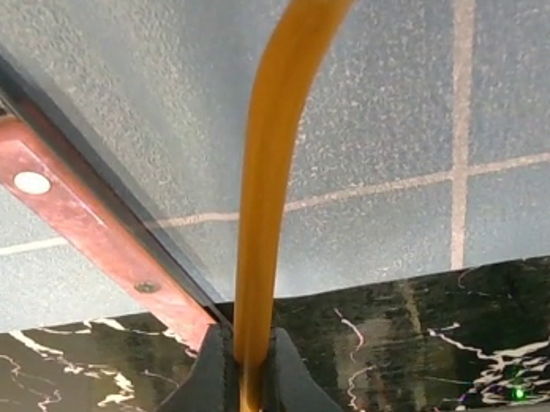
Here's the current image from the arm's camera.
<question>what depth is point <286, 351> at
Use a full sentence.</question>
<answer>Point <286, 351> appears at a camera distance of 4.9 inches.</answer>
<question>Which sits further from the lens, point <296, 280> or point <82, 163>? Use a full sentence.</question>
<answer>When point <82, 163> and point <296, 280> are compared by camera distance, the farther is point <296, 280>.</answer>
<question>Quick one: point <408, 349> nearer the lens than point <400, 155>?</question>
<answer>no</answer>
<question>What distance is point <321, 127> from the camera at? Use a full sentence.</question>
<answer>From the lens, point <321, 127> is about 4.4 inches away.</answer>
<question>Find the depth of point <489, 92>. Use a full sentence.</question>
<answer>Along the camera's viewing axis, point <489, 92> is 4.1 inches out.</answer>
